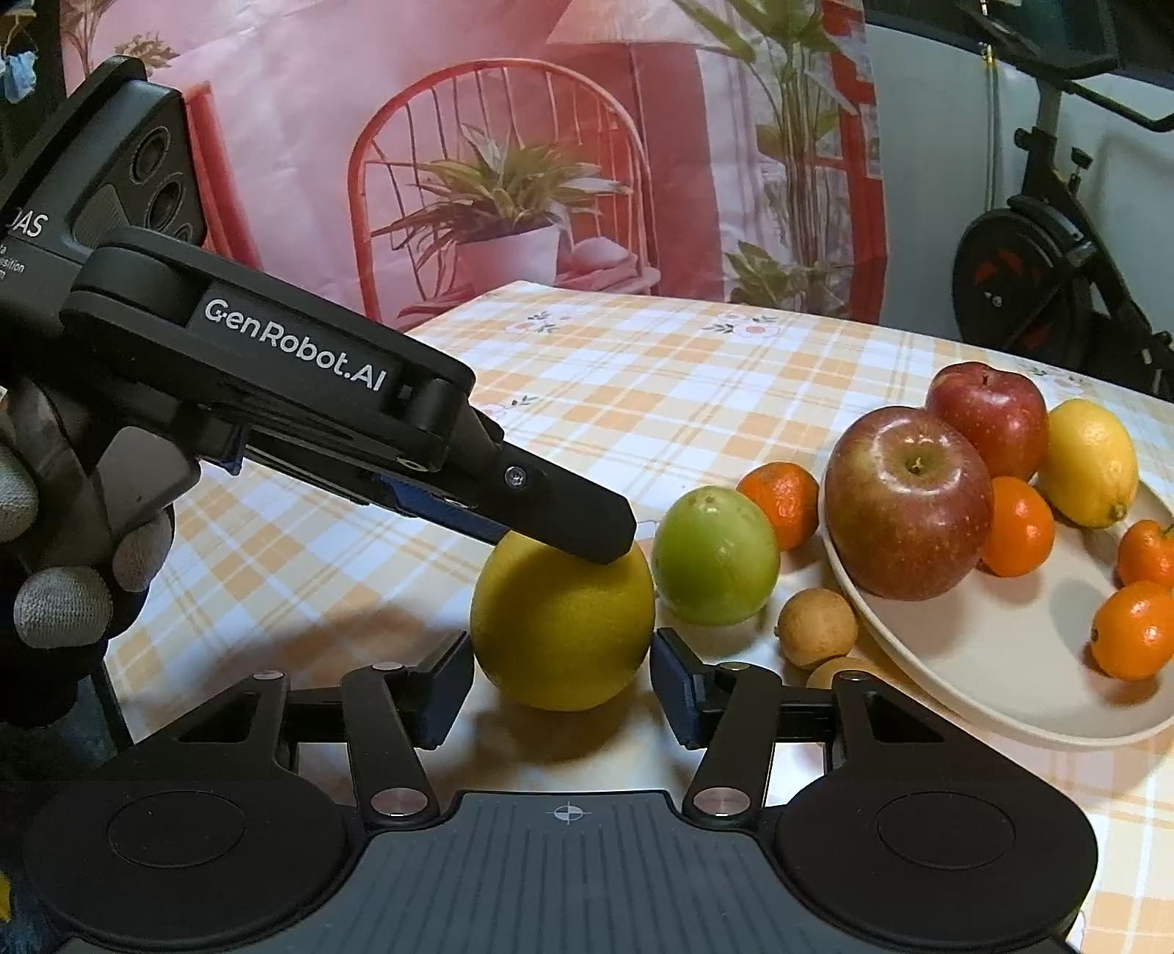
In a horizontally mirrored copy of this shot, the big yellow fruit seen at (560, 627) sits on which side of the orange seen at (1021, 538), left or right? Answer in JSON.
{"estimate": "right"}

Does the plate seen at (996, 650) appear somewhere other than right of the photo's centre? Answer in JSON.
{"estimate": "no"}

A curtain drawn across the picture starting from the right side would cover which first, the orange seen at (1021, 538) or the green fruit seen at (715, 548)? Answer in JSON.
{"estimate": "the orange"}

